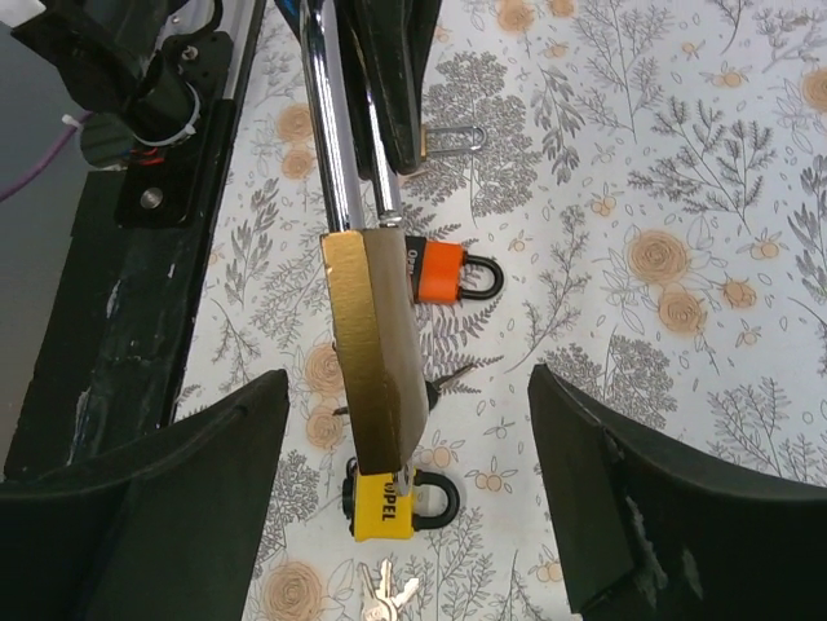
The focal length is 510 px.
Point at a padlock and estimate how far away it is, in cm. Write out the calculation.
Position in the image: (380, 514)
Edges: (343, 498), (455, 517)
Span in the image = √((455 - 343)² + (517 - 498)²) = 114 px
Real span ≈ 6.8 cm
Depth = focal length × real span / span in the image = 510 × 6.8 / 114 = 30.4 cm
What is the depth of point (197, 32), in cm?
46.2
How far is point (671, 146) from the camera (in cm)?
36.7
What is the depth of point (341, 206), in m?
0.101
